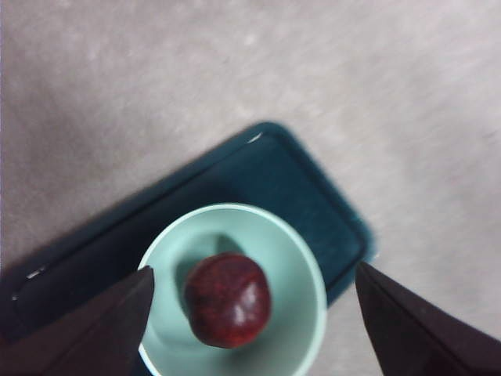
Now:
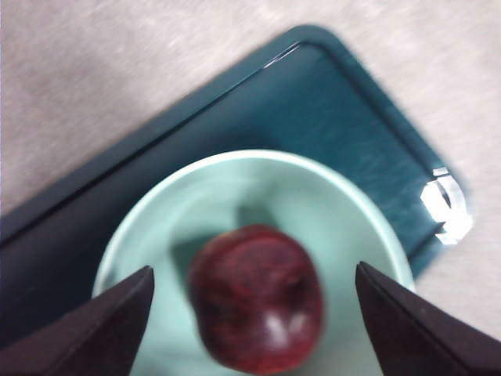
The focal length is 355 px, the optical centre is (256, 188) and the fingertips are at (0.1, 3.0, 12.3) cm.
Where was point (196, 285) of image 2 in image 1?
[191, 287]
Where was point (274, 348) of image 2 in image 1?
[238, 322]
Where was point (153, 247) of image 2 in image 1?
[162, 265]
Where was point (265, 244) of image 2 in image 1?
[235, 261]
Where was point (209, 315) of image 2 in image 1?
[198, 305]
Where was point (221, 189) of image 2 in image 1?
[207, 229]
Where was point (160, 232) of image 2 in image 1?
[167, 256]
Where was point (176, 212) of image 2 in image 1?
[178, 243]
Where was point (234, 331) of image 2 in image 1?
[213, 313]
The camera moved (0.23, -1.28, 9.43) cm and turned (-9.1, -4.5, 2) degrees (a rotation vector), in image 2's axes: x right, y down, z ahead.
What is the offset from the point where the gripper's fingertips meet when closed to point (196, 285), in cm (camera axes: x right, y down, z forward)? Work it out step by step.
Same point in image 1: (191, 287)
Lens distortion: small
Corrected for the turn = (191, 287) rotated by (9.1, 4.5, -2) degrees = (223, 229)
Shift in y = 229 - 285 = -56 px
Pixels from centre = 229 - 188 = 41 px
Depth = (focal length * move down - pixels from centre * move ahead) / shift = (355 * (-1.28) - 41 * 9.43) / (-56) = (-454.4 - 386.63) / (-56) = -841.03 / (-56) = 15.0 cm
Right of the camera = (x - centre x) * depth / focal length = (196 - 256) * 15.0 / 355 = -2.5 cm
Down from the camera = (y - centre y) * depth / focal length = (285 - 188) * 15.0 / 355 = 4.1 cm
Offset = (right, down, depth) - fingertips = (-2.5, 4.1, 15.0) - (0.1, 3.0, 12.3) = (-2.6, 1.1, 2.7) cm
If I closed now, would that point be between the fingertips? no
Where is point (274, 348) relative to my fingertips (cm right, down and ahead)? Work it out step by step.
Same point in image 1: (238, 322)
Lens distortion: small
Corrected for the turn = (238, 322) rotated by (9.1, 4.5, -2) degrees = (270, 261)
Shift in y = 261 - 348 = -87 px
Pixels from centre = 261 - 188 = 73 px
Depth = (focal length * move down - pixels from centre * move ahead) / shift = (355 * (-1.28) - 73 * 9.43) / (-87) = (-454.4 - 688.39) / (-87) = -1142.79 / (-87) = 13.1 cm
Right of the camera = (x - centre x) * depth / focal length = (274 - 256) * 13.1 / 355 = 0.7 cm
Down from the camera = (y - centre y) * depth / focal length = (348 - 188) * 13.1 / 355 = 5.9 cm
Offset = (right, down, depth) - fingertips = (0.7, 5.9, 13.1) - (0.1, 3.0, 12.3) = (0.6, 2.9, 0.8) cm
If I closed now, would that point be between the fingertips? no
